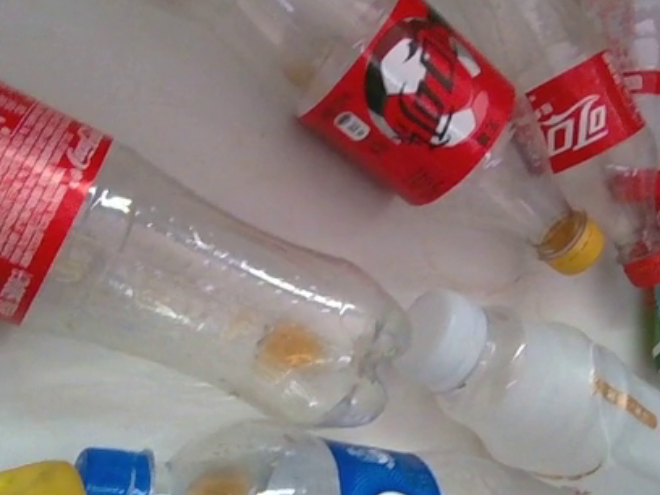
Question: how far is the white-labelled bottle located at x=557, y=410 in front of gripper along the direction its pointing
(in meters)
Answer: 0.132 meters

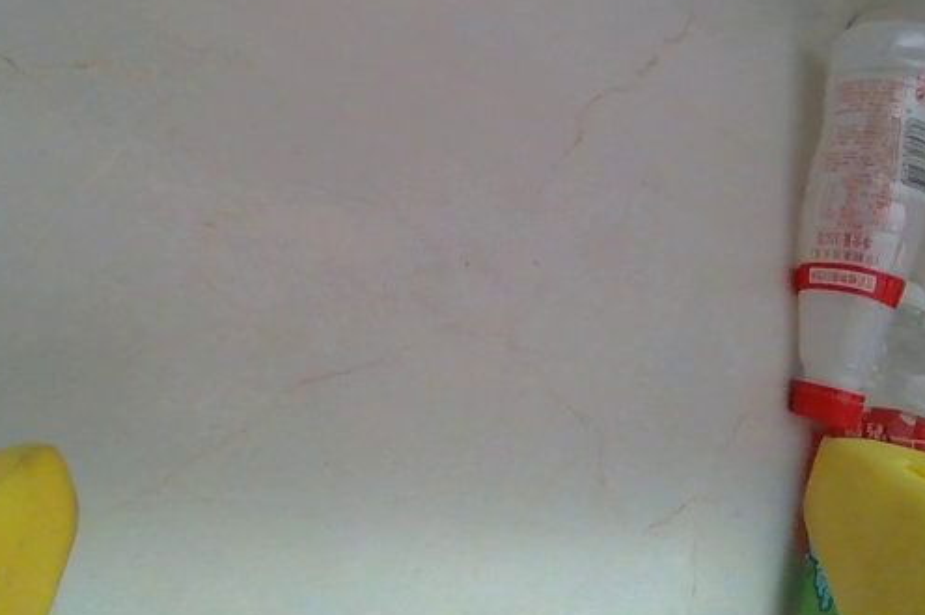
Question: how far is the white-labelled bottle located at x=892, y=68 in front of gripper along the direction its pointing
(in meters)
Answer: 0.285 meters

